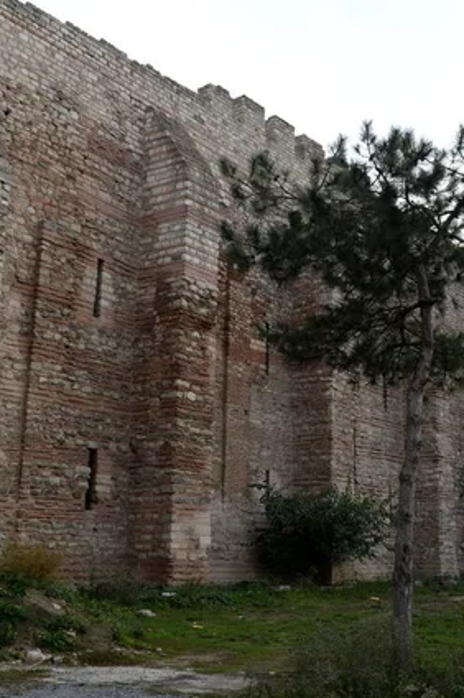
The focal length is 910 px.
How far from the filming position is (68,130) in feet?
54.3

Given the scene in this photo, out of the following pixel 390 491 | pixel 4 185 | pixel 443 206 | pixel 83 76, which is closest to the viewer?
pixel 443 206

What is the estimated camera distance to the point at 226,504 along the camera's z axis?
18644 millimetres

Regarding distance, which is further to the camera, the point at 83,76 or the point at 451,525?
the point at 451,525

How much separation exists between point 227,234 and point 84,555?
21.7ft

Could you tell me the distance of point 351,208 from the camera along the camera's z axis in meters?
10.4

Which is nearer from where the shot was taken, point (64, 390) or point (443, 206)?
point (443, 206)

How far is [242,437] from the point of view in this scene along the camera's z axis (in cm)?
1936

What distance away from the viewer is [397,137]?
9739 millimetres

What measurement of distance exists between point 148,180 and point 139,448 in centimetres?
533

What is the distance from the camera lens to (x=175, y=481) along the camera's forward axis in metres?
15.7

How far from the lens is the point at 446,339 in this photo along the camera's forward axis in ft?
39.0

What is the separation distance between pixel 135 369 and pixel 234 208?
16.9ft

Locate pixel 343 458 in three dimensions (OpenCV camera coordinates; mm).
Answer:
(2600, 2559, 21202)

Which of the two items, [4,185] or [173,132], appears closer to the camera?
[4,185]

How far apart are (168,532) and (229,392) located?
4.30 metres

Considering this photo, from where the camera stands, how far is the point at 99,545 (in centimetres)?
1559

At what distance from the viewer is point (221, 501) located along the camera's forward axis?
18.5 m

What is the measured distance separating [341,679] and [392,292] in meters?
4.94

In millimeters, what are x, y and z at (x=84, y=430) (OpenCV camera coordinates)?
(-2536, 1401, 15642)

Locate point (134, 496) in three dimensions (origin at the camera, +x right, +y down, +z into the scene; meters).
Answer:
(-1.75, 2.63, 16.21)

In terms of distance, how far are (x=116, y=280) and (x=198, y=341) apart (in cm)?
192

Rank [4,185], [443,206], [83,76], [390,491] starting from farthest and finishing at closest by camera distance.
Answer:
[390,491] → [83,76] → [4,185] → [443,206]
